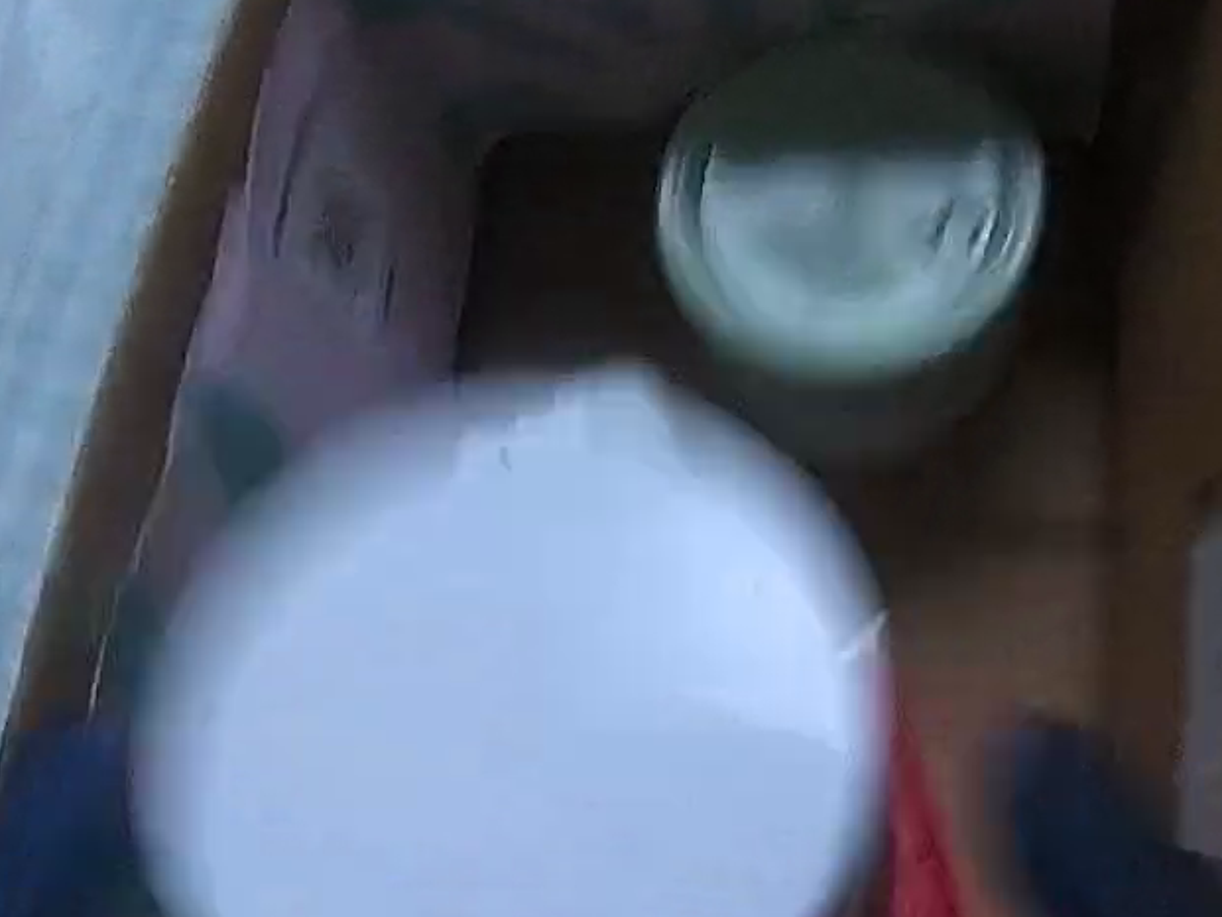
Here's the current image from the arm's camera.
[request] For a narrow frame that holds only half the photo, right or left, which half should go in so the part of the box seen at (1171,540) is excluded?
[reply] left
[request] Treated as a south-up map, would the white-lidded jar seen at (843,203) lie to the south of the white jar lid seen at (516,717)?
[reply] yes
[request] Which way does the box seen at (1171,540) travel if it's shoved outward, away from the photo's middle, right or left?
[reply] right
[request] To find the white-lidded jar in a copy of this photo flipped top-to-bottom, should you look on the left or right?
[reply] right
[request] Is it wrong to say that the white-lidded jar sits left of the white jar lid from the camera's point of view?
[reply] yes
